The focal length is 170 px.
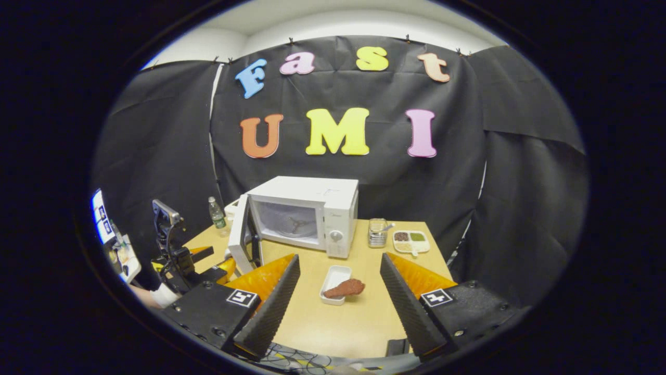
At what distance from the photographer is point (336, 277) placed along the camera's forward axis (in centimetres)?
45.2

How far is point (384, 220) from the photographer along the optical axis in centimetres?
68.6

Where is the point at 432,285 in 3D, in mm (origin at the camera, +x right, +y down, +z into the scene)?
(62, 69, 78)

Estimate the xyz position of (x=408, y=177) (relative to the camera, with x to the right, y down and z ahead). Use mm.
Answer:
(396, -91, 860)

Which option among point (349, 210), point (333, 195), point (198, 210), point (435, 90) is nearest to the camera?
point (349, 210)

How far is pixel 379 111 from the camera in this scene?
2.603ft

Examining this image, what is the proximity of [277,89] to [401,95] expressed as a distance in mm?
742

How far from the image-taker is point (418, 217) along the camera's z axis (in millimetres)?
918

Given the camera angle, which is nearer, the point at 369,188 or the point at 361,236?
the point at 361,236

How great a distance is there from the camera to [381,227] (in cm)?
66.0

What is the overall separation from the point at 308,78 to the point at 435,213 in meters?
1.208

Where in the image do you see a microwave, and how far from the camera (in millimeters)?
[307,214], 744 millimeters

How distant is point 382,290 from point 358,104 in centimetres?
97.5

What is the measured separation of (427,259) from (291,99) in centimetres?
115.9

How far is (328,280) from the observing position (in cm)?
44.1

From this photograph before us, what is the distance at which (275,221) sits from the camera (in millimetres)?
731

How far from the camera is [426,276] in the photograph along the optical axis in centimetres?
9.1

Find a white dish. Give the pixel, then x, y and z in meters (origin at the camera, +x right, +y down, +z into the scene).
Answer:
(335, 278), at (-0.004, 0.303, 0.452)

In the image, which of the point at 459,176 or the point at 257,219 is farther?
the point at 459,176
